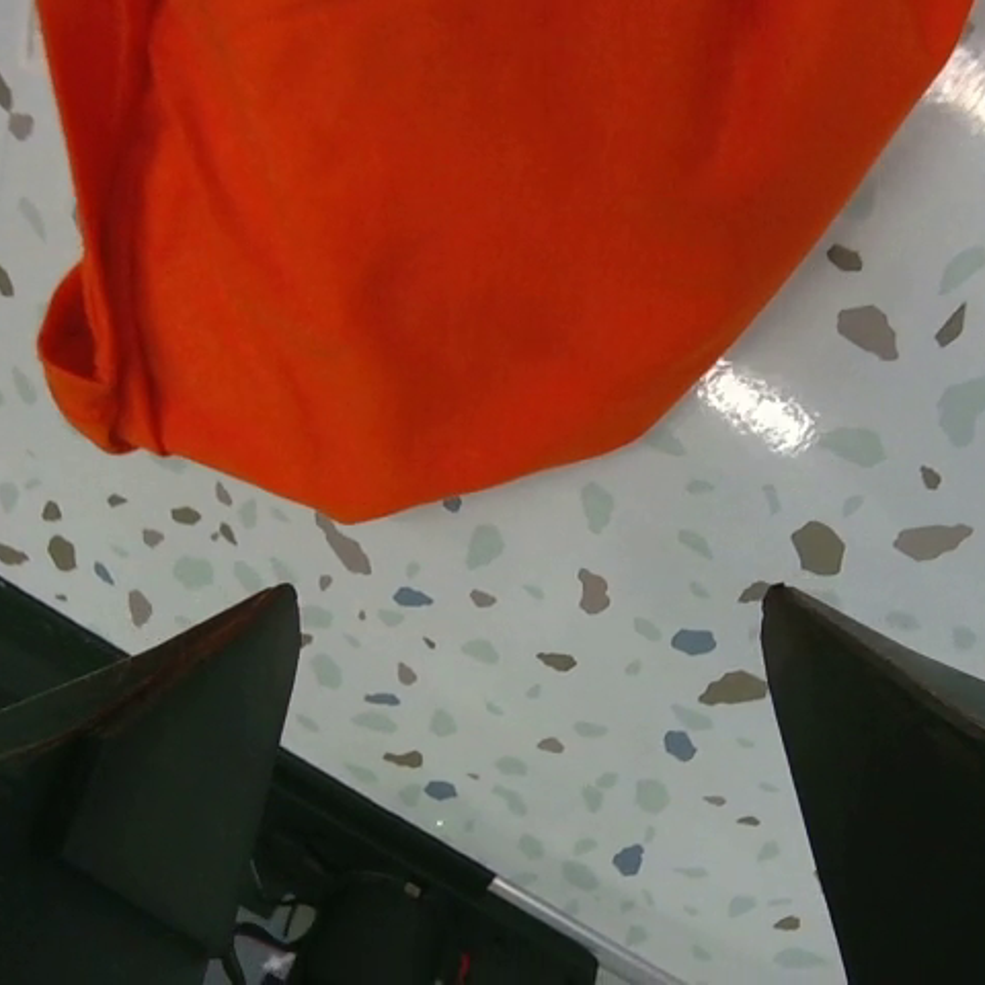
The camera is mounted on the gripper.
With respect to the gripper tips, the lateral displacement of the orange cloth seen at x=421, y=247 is 28 millimeters to the left.
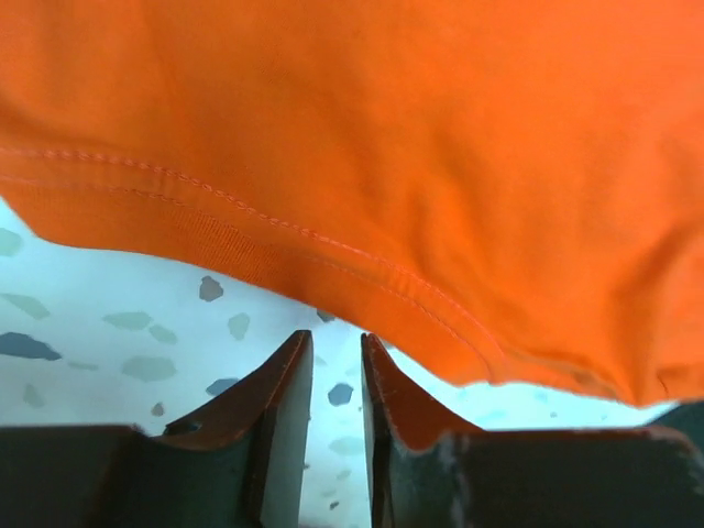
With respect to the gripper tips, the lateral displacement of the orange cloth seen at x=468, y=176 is 45 millimeters to the right.
